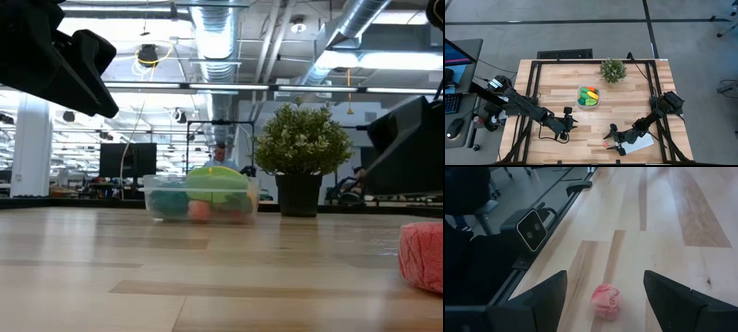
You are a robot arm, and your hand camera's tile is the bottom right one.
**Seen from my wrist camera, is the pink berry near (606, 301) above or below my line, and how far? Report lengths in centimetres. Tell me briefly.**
2.3 cm down relative to the gripper axis.

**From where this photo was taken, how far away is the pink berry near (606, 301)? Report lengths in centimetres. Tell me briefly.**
About 11.7 cm.

